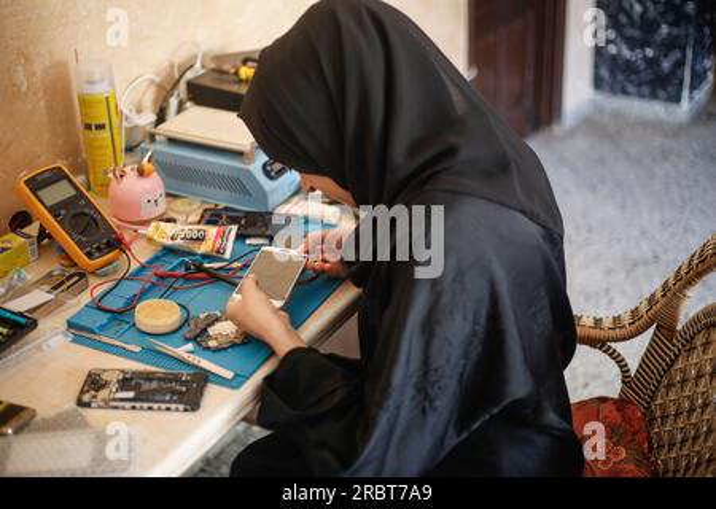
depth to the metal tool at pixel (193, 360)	1.7 m.
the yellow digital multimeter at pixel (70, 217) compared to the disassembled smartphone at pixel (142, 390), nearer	The disassembled smartphone.
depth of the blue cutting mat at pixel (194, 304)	1.8 m.
